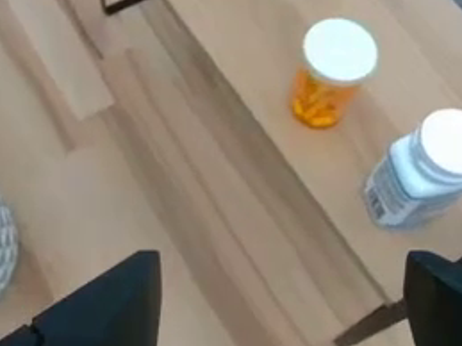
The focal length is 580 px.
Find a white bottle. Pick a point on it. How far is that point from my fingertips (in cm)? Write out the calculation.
Where the fingertips would meet: at (290, 272), depth ~ 10.9 cm
White bottle: at (430, 168), depth ~ 30.8 cm
Ahead = object depth - fingertip depth = 30.8 - 10.9 = 19.9 cm
Right of the fingertips ~ 9.3 cm
Down from the fingertips ~ -2.1 cm
Total distance = sqrt(ahead**2 + right**2 + down**2) = sqrt(19.9**2 + 9.3**2 + (-2.1)**2) = 22.1 cm
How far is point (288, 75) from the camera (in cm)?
41.3
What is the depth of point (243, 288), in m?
0.498
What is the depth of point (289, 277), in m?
0.505
